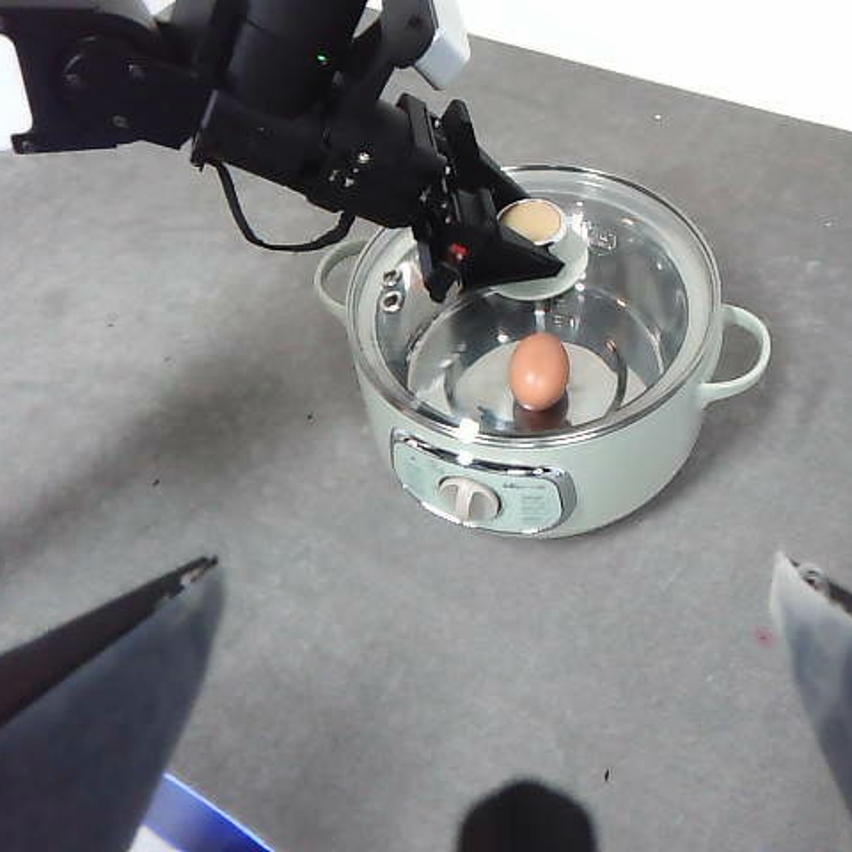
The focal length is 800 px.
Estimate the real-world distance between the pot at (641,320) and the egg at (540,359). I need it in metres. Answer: 0.093 m
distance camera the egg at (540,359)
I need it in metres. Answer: 0.545 m
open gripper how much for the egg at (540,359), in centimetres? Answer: 4.0 cm
